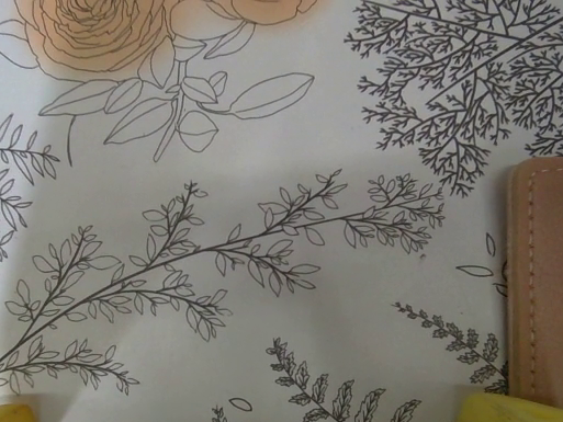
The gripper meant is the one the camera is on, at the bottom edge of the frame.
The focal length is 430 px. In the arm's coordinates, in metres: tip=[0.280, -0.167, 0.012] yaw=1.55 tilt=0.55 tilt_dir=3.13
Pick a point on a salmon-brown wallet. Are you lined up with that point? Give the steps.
Salmon-brown wallet: pixel (548, 220)
Going straight down, the gripper lands at: (249, 418)
Gap right in the picture ~ 0.064 m
Gap up in the picture ~ 0.041 m
Picture right, in the arm's axes = (cos(yaw), sin(yaw)) = (cos(1.55), sin(1.55)) = (0.021, 1.000)
Picture up, in the arm's axes = (-sin(yaw), cos(yaw)) = (-1.000, 0.021)
Move = gap right * picture right + gap up * picture up = 0.064 * (0.021, 1.000) + 0.041 * (-1.000, 0.021) = (-0.040, 0.065) m
Goal = tip + move = (0.280, -0.167) + (-0.040, 0.065) = (0.240, -0.102) m
Distance to move = sqrt((-0.040)**2 + 0.065**2) = 0.076 m
Lined up (within 0.02 m)? 0.076 >= 0.02, so no
